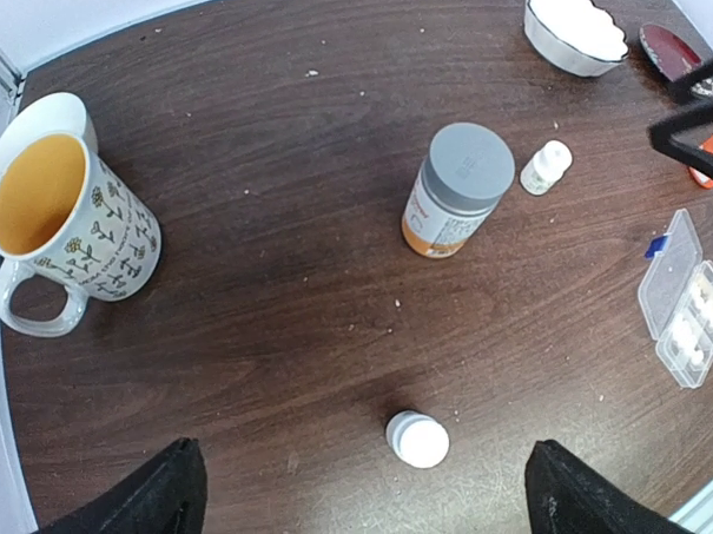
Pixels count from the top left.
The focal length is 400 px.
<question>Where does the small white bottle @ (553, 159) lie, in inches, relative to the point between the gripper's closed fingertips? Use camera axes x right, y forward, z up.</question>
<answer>[6.0, 7.6, 5.4]</answer>
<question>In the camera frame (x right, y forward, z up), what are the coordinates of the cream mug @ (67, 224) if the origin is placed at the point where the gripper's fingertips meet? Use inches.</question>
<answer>[-6.4, 3.3, 2.9]</answer>
